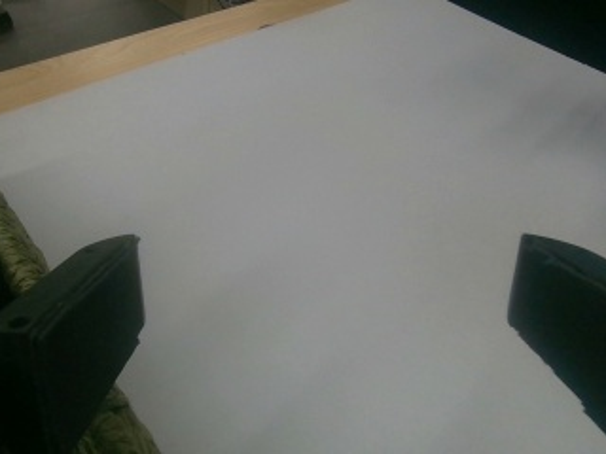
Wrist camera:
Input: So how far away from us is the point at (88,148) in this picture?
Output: Approx. 309 millimetres.
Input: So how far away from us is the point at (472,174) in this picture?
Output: Approx. 353 millimetres.
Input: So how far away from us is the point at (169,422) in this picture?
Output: Approx. 197 millimetres.
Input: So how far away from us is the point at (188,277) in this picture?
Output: Approx. 250 millimetres.
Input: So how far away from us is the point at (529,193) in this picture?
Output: Approx. 348 millimetres.
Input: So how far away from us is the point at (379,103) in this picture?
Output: Approx. 404 millimetres.
